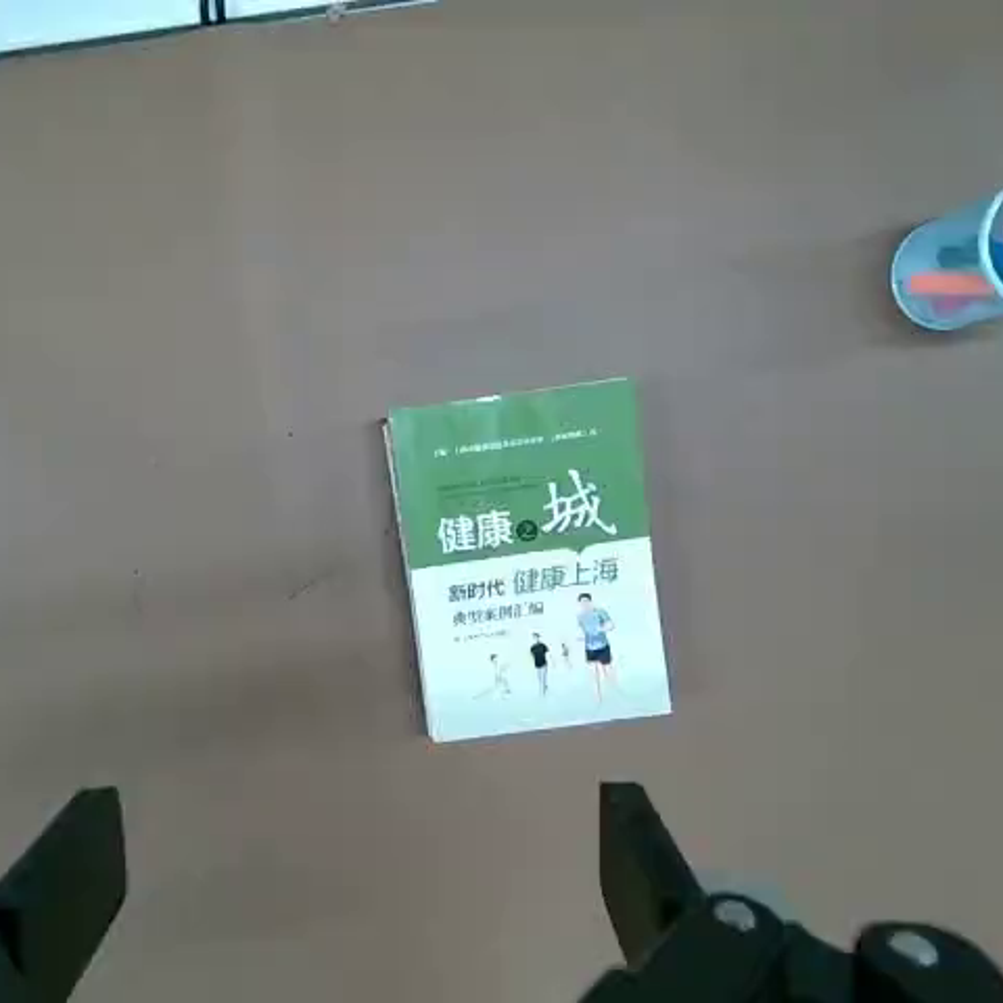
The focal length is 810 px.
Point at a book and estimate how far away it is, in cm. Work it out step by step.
Position in the image: (519, 490)
Endpoints: (507, 395), (549, 728)
Apparent span = sqrt((549 - 507)^2 + (728 - 395)^2) = 336 px
True span ≈ 24.0 cm
Distance from the camera = focal length * true span / apparent span = 810 * 24.0 / 336 = 57.9 cm
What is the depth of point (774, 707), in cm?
62.4
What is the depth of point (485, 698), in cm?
57.9
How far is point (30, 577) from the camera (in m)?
0.609
